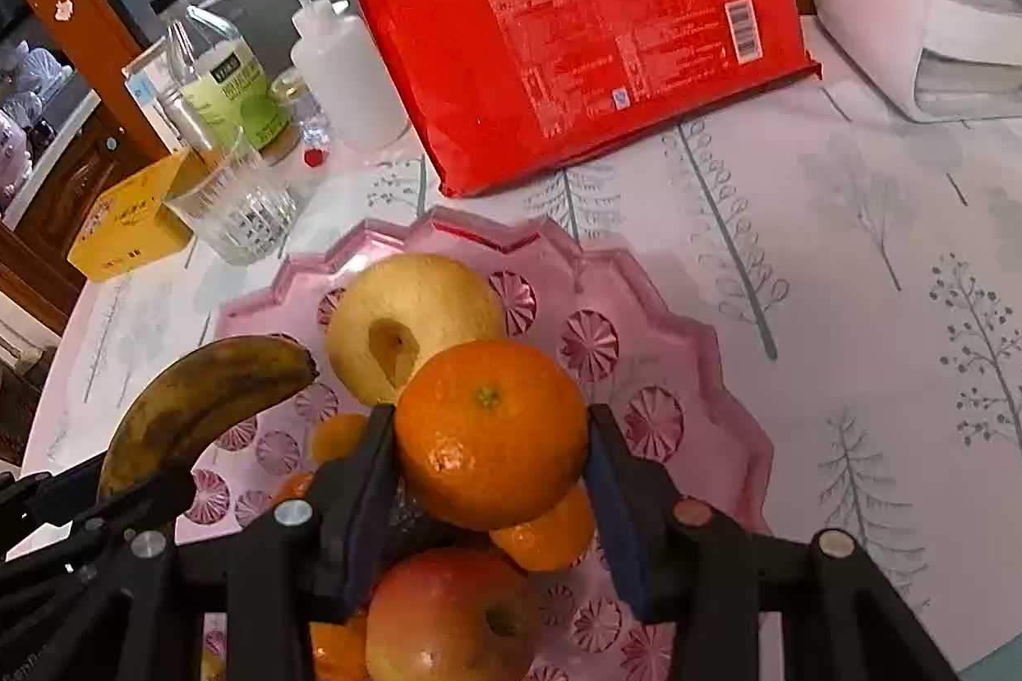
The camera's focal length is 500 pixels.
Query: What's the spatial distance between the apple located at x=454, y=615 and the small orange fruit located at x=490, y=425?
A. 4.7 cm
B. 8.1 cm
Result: B
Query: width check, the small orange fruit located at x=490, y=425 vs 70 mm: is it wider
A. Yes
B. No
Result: B
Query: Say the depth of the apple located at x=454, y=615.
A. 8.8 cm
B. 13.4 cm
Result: B
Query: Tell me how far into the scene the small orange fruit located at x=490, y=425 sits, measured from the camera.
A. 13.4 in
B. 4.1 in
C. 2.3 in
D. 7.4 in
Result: B
